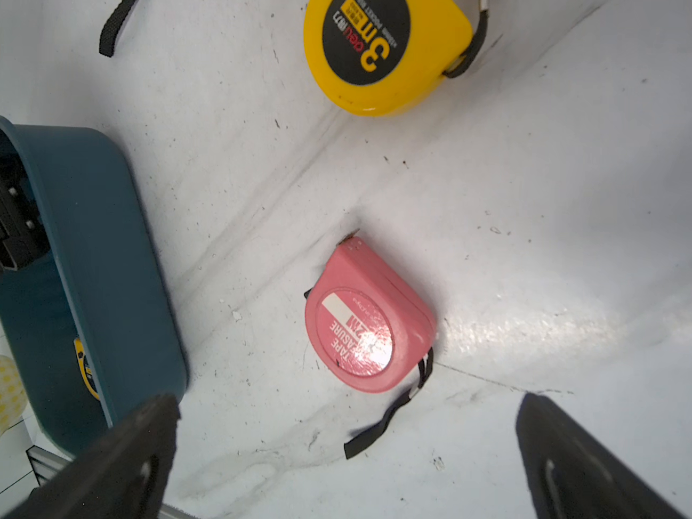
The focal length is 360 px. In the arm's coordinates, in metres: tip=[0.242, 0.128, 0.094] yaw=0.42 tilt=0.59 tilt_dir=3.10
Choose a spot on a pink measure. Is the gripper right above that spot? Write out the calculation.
Pink measure: at (368, 317)
Where the gripper would land: (441, 294)
Offset right in the picture ≈ -0.027 m
Offset up in the picture ≈ -0.010 m
Picture right, in the arm's axes = (cos(yaw), sin(yaw)) = (cos(0.42), sin(0.42)) = (0.913, 0.408)
Picture up, in the arm's axes = (-sin(yaw), cos(yaw)) = (-0.408, 0.913)
Move = offset right × picture right + offset up × picture up = -0.027 × (0.913, 0.408) + (-0.010) × (-0.408, 0.913) = (-0.021, -0.020) m
Target = tip + move = (0.242, 0.128) + (-0.021, -0.020) = (0.221, 0.108) m
Length of the move = √((-0.021)² + (-0.020)²) = 0.029 m
Lined up (within 0.02 m)? 0.029 ≥ 0.02, so no
